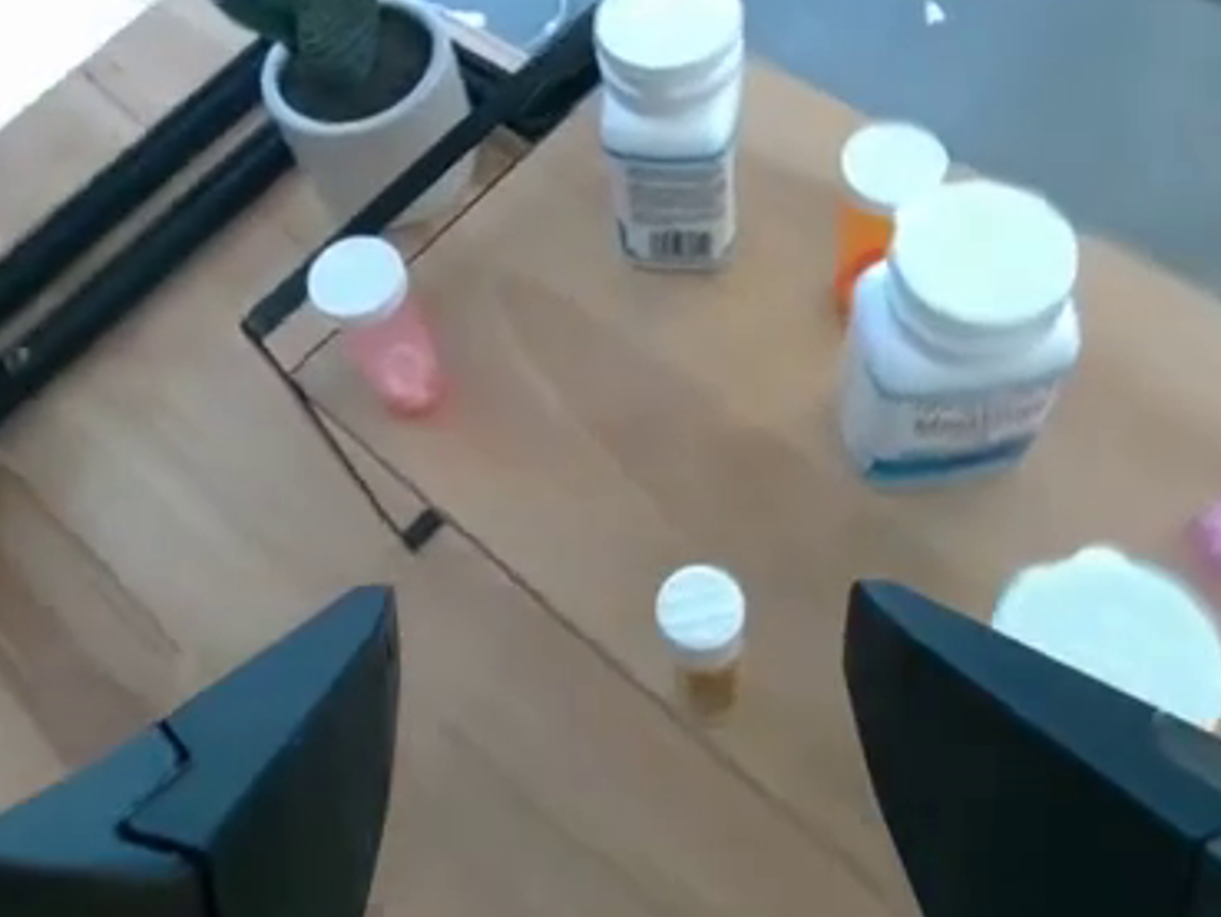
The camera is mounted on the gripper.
To separate the pink vial near <359, 273> from the small amber vial near <703, 594> by inserting the gripper between them, on which side of the pink vial near <359, 273> does it enter in the image, right or left?

Right.

Which way should the gripper drift, left or right, to bump into the pink vial near <359, 273>?

Left.

